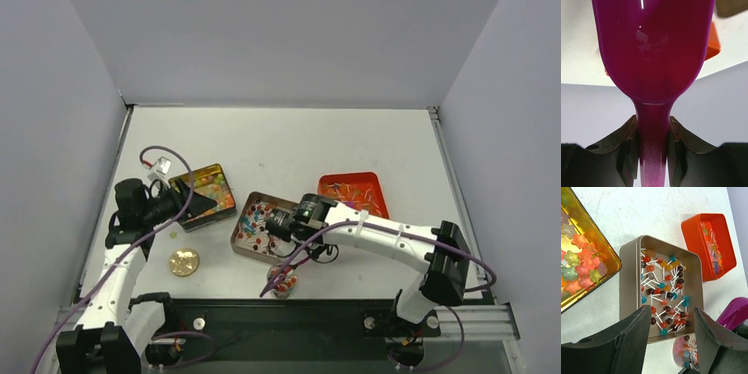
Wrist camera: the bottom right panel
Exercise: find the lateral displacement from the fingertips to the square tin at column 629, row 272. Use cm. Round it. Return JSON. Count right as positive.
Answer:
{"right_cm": -8}
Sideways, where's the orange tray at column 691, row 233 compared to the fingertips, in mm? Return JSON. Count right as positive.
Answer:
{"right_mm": 37}
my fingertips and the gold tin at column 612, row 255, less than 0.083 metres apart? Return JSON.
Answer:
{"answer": false}
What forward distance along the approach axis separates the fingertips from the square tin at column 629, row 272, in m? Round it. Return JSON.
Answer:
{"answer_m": 0.12}
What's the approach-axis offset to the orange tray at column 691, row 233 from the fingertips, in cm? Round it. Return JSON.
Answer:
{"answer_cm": 32}
